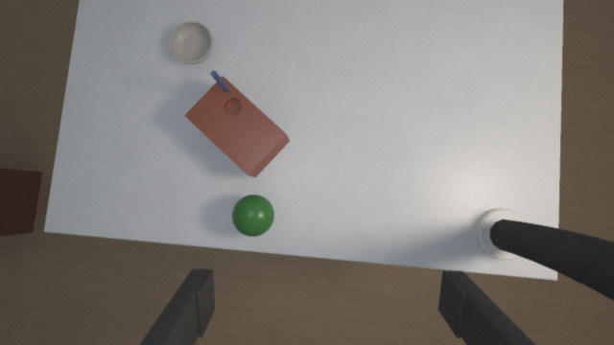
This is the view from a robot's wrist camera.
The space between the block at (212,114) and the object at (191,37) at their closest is 7 cm.
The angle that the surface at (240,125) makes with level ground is 0°.
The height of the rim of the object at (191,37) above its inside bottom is 2 cm.
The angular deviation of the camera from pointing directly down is 5°.
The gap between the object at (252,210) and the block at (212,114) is 3 cm.
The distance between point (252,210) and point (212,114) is 18 cm.
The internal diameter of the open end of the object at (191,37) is 8 cm.
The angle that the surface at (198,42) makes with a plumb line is 90°.
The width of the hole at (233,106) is 3 cm.
